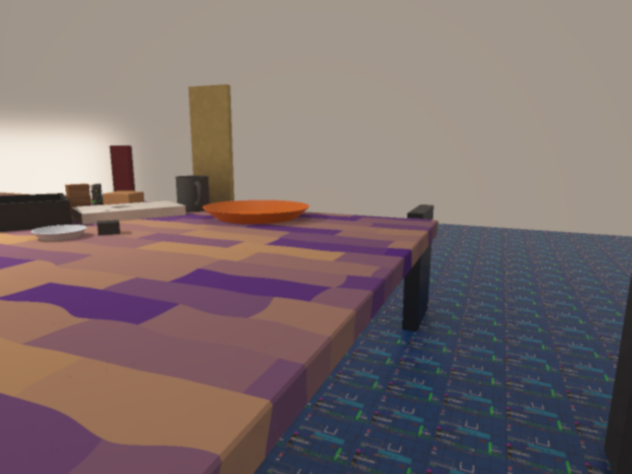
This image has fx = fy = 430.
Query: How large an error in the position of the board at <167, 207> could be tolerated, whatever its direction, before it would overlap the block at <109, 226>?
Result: roughly 4.2 inches
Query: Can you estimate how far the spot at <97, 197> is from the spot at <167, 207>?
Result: roughly 7.8 inches
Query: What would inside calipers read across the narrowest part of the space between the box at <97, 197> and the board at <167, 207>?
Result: roughly 2.6 inches
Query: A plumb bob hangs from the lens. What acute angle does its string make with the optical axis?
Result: roughly 78 degrees
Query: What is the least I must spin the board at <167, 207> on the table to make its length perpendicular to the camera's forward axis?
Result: roughly 38 degrees
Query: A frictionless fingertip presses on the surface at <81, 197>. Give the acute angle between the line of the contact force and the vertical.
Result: roughly 90 degrees
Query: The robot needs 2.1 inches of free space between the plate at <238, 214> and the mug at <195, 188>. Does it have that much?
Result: no
